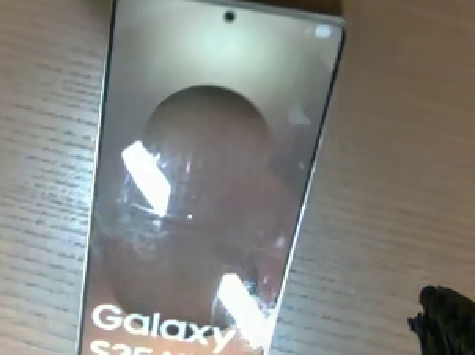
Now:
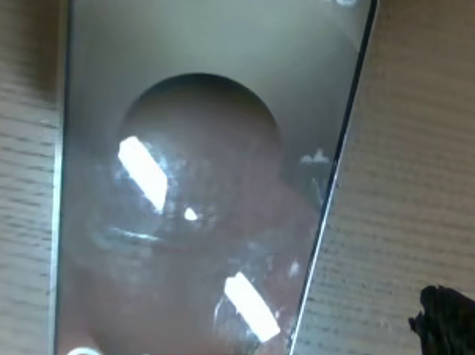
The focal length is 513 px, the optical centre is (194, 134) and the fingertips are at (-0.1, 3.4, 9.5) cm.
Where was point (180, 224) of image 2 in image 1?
[189, 204]
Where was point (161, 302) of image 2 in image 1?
[172, 268]
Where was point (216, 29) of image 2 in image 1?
[223, 52]
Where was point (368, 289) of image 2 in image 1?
[340, 264]
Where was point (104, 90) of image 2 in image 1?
[134, 96]
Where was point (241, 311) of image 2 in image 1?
[236, 278]
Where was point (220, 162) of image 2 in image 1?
[222, 155]
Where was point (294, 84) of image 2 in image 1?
[282, 95]
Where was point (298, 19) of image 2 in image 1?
[286, 47]
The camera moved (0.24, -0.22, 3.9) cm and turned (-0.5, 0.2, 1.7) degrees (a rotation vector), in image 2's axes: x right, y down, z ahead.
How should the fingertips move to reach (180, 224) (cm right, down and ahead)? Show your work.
In image 1: (189, 204)
Lens distortion: small
Corrected for the turn = (189, 204) rotated by (0.5, -0.2, -1.7) degrees = (189, 200)
Disparity in y = 200 − 224 = -24 px
Pixels from centre = 200 − 134 = 66 px
Depth = (focal length × move down − pixels from centre × move ahead) / disparity = (513 × (-0.22) − 66 × 3.9) / (-24) = (-112.86 − 257.4) / (-24) = -370.26 / (-24) = 15.4 cm
Right of the camera = (x − centre x) × depth / focal length = (180 − 194) × 15.4 / 513 = -0.4 cm
Down from the camera = (y − centre y) × depth / focal length = (224 − 134) × 15.4 / 513 = 2.7 cm
From the fingertips = (right, down, depth) − fingertips = (-0.4, 2.7, 15.4) − (-0.1, 3.4, 9.5) = (-0.3, -0.7, 5.9) cm
Between the fingers? no
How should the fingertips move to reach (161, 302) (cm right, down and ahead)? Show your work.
In image 1: (172, 268)
Lens distortion: small
Corrected for the turn = (172, 268) rotated by (0.5, -0.2, -1.7) degrees = (174, 264)
Disparity in y = 264 − 302 = -38 px
Pixels from centre = 264 − 134 = 130 px
Depth = (focal length × move down − pixels from centre × move ahead) / disparity = (513 × (-0.22) − 130 × 3.9) / (-38) = (-112.86 − 507) / (-38) = -619.86 / (-38) = 16.3 cm
Right of the camera = (x − centre x) × depth / focal length = (161 − 194) × 16.3 / 513 = -1.0 cm
Down from the camera = (y − centre y) × depth / focal length = (302 − 134) × 16.3 / 513 = 5.3 cm
From the fingertips = (right, down, depth) − fingertips = (-1.0, 5.3, 16.3) − (-0.1, 3.4, 9.5) = (-0.9, 1.9, 6.8) cm
Between the fingers? no
